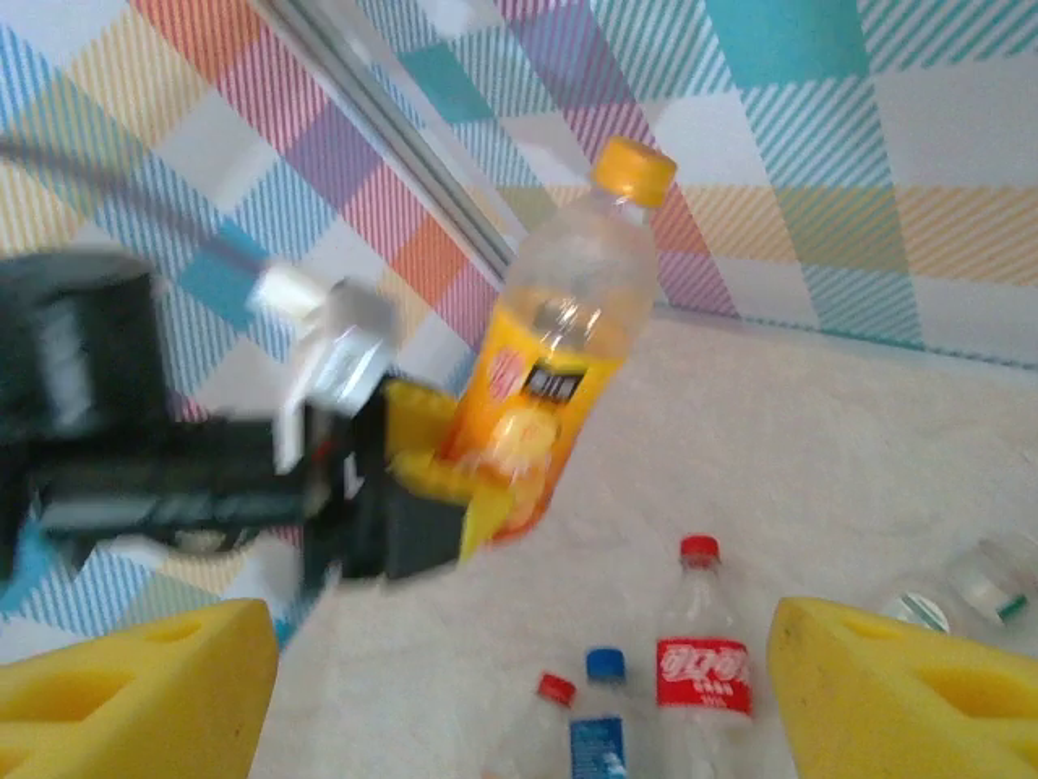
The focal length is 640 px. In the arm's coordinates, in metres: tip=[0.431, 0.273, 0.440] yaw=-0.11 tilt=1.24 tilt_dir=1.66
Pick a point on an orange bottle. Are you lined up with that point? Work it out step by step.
Orange bottle: at (552, 374)
Going straight down, the gripper lands: below the image
Error right in the image ≈ -0.041 m
Error up in the image ≈ 0.150 m
Image right, in the arm's axes = (cos(yaw), sin(yaw)) = (cos(-0.11), sin(-0.11)) = (0.994, -0.110)
Image up, in the arm's axes = (-sin(yaw), cos(yaw)) = (0.110, 0.994)
Move = error right × image right + error up × image up = -0.041 × (0.994, -0.110) + 0.150 × (0.110, 0.994) = (-0.024, 0.154) m
New position = tip + move = (0.431, 0.273) + (-0.024, 0.154) = (0.407, 0.427) m
Distance to move = √((-0.024)² + 0.154²) = 0.156 m
Lined up (within 0.02 m)? 0.156 ≥ 0.02, so no
